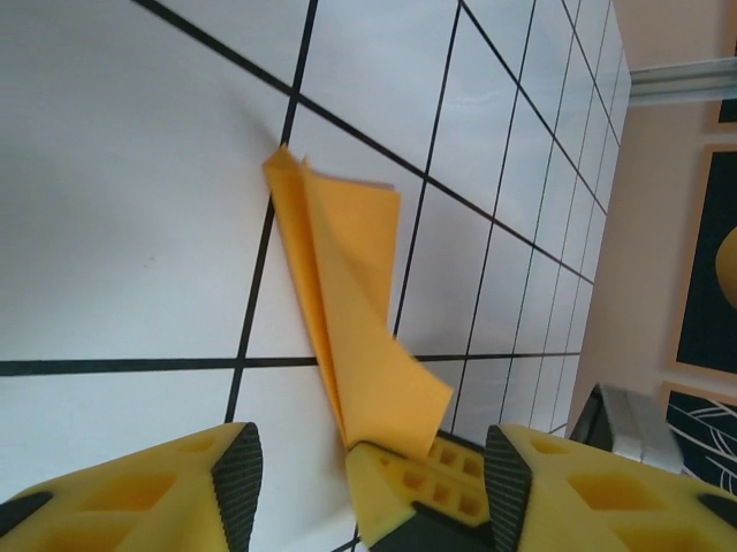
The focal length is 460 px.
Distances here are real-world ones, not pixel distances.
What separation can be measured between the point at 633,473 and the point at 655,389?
27.58 inches

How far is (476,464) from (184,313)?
5.71 inches

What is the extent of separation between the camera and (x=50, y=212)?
111mm

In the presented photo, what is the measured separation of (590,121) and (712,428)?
452 millimetres

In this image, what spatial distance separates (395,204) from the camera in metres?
0.23

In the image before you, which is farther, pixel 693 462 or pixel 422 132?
pixel 693 462

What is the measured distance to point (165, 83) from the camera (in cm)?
12.9

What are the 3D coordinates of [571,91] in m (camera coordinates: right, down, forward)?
(0.196, -0.179, 0.431)

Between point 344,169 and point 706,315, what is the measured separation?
659mm

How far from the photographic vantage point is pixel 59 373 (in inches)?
4.65

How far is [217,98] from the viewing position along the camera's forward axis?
0.466 feet

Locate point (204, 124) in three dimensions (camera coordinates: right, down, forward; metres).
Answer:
(-0.050, -0.048, 0.140)

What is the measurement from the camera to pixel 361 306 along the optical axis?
189 mm

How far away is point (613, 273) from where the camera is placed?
69.3cm

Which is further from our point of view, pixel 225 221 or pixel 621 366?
pixel 621 366

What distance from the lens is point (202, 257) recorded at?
0.480 ft

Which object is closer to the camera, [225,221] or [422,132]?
[225,221]

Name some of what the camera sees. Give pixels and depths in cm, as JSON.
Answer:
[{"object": "paper", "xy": [346, 311], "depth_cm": 18.8}, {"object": "table", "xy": [127, 150], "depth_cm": 12.3}]
